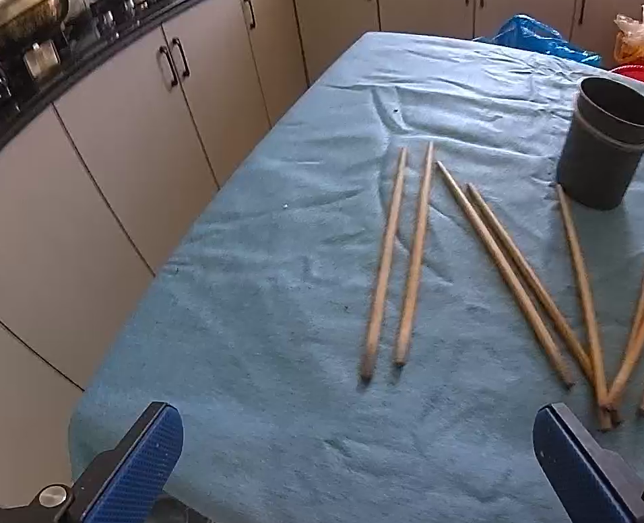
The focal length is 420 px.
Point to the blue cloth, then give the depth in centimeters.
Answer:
(296,443), 23.0 centimeters

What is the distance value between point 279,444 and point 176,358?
103 mm

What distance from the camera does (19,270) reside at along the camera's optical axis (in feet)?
2.353

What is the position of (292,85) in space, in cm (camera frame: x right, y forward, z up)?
(-14.1, 168.5, 76.3)

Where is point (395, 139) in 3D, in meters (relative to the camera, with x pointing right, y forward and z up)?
(0.075, 0.416, 0.128)

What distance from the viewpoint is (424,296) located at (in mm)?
289

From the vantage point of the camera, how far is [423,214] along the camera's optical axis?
0.332 metres

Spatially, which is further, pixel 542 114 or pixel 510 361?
pixel 542 114

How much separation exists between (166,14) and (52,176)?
53.9 cm

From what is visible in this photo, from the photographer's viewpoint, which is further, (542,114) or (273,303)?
(542,114)

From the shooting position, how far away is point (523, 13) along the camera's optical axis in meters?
1.180

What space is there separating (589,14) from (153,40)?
1419mm

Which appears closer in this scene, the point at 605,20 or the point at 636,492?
the point at 636,492

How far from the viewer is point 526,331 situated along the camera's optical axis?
0.257 m

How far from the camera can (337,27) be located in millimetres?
1527

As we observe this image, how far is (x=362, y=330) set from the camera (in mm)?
277

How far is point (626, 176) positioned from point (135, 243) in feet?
3.593

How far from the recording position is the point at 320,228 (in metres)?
0.345
